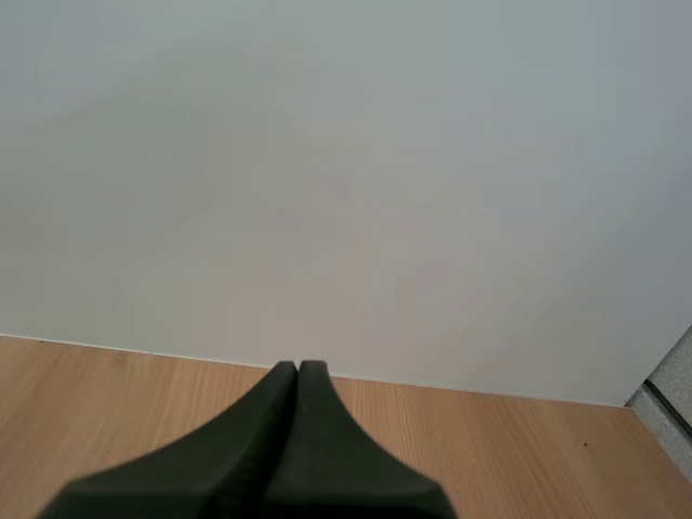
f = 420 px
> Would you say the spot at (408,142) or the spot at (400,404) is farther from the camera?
The spot at (400,404).
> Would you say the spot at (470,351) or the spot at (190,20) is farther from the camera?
The spot at (470,351).
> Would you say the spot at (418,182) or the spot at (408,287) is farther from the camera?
The spot at (408,287).
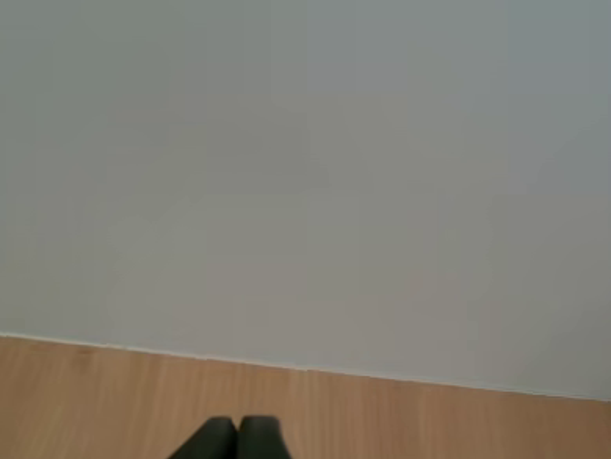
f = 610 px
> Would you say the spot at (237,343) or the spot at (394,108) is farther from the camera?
The spot at (237,343).
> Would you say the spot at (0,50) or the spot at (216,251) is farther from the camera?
The spot at (216,251).
